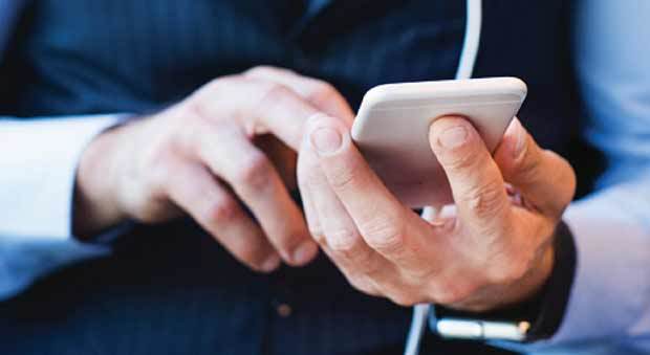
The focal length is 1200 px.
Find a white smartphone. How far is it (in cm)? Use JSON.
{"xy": [410, 126], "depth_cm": 52.1}
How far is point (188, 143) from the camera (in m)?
0.67
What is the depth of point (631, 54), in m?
0.78
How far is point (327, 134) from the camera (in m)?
0.54
